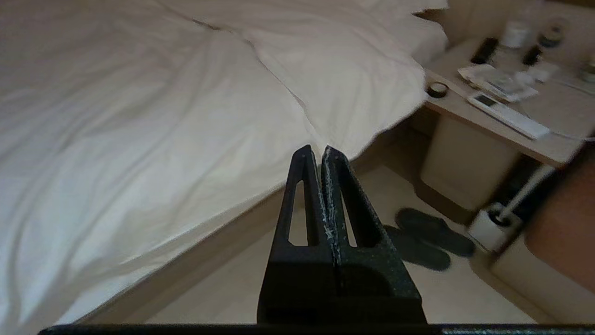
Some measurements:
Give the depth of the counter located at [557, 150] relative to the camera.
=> about 76 cm
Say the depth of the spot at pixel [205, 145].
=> about 60 cm
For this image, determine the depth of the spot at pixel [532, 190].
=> about 89 cm
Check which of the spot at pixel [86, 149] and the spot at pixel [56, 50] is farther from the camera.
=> the spot at pixel [56, 50]
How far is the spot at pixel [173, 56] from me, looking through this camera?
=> about 80 cm
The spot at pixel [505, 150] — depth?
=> about 85 cm
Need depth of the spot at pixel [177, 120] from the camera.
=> about 59 cm
